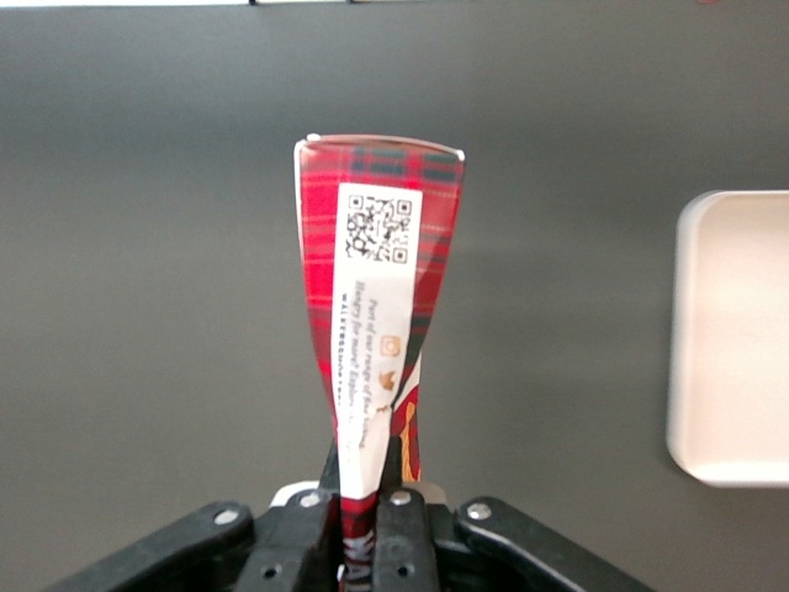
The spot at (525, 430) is 0 centimetres above the table.
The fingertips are 29 centimetres off the table.
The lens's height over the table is 44 centimetres.
